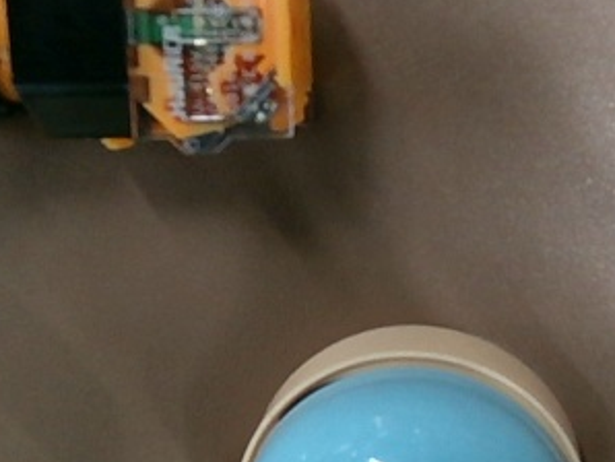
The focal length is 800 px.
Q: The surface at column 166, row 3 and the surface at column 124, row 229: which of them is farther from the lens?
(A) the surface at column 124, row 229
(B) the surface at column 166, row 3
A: (A) the surface at column 124, row 229
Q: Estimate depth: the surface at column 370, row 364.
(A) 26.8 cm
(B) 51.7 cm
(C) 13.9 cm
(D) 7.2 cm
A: (C) 13.9 cm
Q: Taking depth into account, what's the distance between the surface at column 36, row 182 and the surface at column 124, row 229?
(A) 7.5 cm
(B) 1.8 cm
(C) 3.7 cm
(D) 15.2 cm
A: (B) 1.8 cm
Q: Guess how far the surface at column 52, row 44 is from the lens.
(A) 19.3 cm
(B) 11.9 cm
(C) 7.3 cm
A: (B) 11.9 cm
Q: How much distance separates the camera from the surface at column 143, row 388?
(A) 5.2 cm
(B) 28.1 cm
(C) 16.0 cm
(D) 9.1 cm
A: (C) 16.0 cm
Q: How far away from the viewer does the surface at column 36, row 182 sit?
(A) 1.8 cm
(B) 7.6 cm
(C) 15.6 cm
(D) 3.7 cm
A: (C) 15.6 cm
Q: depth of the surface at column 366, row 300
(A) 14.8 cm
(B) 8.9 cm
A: (A) 14.8 cm
